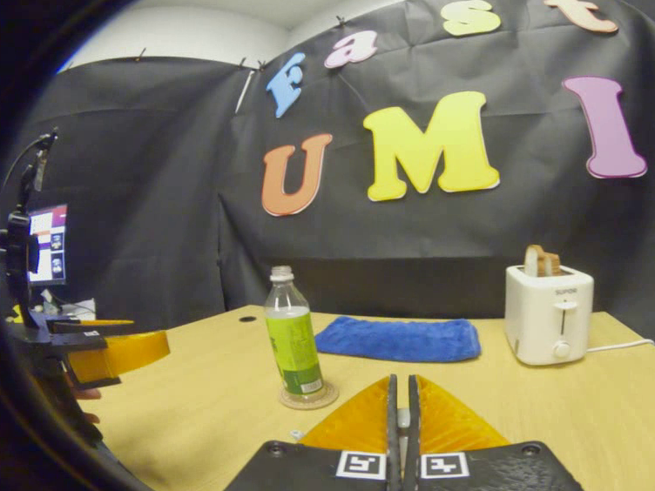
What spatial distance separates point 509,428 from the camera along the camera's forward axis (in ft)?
0.64

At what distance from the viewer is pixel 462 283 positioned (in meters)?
0.59

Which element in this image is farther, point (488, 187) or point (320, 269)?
point (320, 269)

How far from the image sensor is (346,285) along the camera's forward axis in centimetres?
78.7

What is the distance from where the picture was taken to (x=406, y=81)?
69.5 cm

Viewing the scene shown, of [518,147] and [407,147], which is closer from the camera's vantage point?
[518,147]

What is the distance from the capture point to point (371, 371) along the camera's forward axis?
16.63 inches

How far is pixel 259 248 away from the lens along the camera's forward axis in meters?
1.02

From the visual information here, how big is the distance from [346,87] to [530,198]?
752 mm

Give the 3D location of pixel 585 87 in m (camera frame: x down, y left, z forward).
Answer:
(-0.446, -0.538, 0.319)

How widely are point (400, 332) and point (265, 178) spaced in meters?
0.82

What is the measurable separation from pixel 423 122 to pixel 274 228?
2.035ft

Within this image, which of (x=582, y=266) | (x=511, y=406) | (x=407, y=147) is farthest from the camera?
(x=407, y=147)

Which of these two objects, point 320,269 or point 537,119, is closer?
point 537,119

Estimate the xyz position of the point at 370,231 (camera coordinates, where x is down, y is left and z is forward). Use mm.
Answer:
(-44, -116, 746)

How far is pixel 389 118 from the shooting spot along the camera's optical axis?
2.376 ft

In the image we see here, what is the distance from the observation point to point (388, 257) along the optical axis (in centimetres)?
70.7

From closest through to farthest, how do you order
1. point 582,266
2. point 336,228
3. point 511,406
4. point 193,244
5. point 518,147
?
point 511,406
point 582,266
point 518,147
point 336,228
point 193,244

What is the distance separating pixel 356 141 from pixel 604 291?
0.83m

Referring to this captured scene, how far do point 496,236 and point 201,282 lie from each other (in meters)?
1.12

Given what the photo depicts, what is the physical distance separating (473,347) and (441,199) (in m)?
0.41

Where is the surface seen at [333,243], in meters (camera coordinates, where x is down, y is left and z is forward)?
(-0.007, -0.016, 0.817)

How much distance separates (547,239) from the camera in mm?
458
